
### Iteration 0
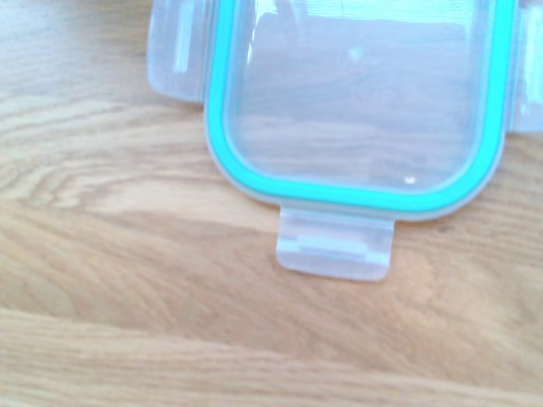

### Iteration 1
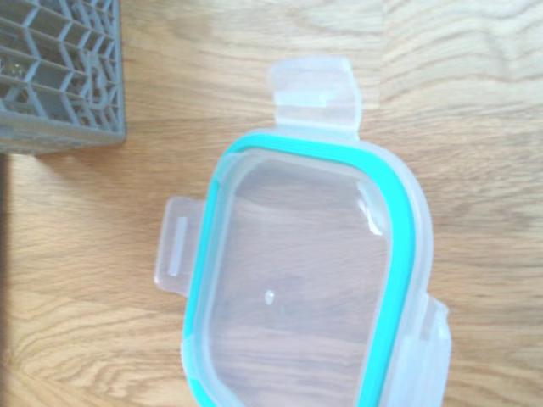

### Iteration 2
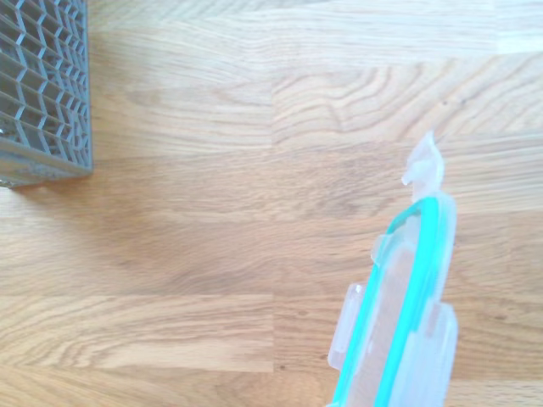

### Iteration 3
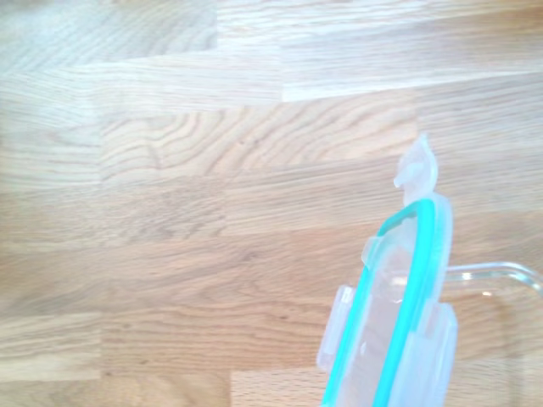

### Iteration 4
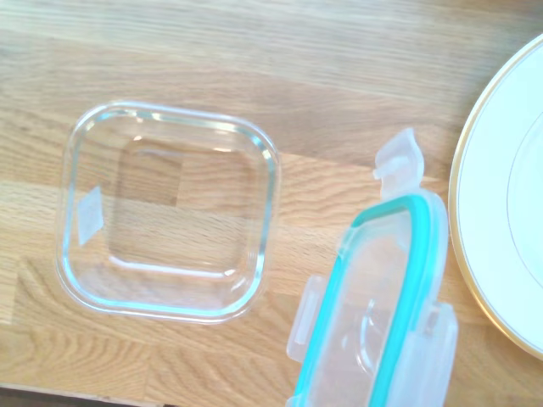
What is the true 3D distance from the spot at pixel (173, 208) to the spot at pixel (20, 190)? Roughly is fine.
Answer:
around 10 centimeters
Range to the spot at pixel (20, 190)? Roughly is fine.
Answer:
around 35 centimeters
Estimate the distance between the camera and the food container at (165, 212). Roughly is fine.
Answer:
around 36 centimeters
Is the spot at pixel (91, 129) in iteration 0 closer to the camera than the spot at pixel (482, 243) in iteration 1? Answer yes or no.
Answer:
no
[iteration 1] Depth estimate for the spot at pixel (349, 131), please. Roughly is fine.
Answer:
around 22 centimeters
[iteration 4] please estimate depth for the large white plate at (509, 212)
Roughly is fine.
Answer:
around 36 centimeters
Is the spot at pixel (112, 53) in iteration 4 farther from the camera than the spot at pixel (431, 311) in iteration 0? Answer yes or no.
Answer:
yes
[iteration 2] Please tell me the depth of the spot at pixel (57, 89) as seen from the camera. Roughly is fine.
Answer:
around 35 centimeters
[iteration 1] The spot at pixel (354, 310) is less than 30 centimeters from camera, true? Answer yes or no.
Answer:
yes
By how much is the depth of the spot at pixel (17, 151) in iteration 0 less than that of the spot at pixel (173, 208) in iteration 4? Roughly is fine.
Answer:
11 centimeters
